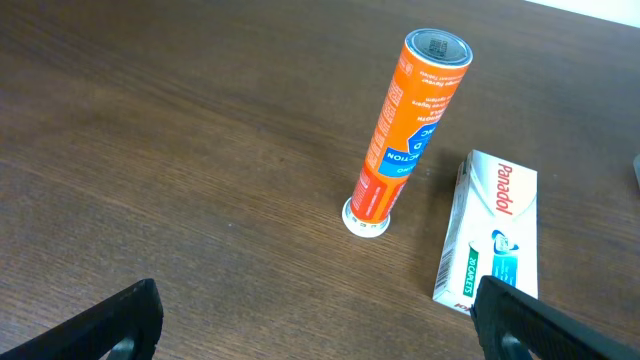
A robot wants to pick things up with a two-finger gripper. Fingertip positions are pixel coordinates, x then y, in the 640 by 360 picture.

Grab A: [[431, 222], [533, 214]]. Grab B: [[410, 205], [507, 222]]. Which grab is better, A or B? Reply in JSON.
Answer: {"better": "A", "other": "finger_hits_object"}

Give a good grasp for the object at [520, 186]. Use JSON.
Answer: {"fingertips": [[423, 221], [541, 241]]}

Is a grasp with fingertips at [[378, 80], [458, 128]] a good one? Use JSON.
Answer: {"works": true}

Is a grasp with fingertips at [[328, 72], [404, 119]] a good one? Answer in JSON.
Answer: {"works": false, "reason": "finger_hits_object"}

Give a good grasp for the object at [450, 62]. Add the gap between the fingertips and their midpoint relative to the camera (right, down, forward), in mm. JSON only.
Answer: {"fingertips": [[364, 88], [465, 125]], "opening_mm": 50, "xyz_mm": [44, -35, 152]}

